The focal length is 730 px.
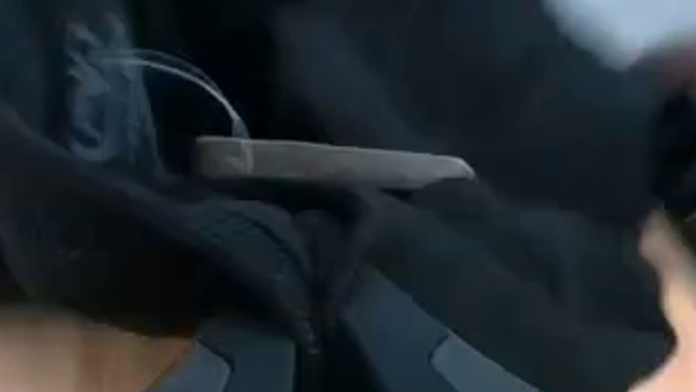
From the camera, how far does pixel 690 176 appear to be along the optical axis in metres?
0.292

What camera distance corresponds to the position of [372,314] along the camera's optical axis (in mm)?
82

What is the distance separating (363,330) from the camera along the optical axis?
0.255 ft

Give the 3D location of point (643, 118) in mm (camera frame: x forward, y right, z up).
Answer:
(306, 114, 31)

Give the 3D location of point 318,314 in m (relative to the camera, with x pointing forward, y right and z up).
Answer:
(0.087, -0.004, -0.014)

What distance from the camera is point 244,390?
0.064 meters

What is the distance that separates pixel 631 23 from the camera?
1.583 metres

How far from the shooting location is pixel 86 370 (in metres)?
0.234

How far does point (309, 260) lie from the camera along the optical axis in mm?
99

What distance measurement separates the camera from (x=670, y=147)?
301 millimetres

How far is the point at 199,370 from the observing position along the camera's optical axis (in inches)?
2.64
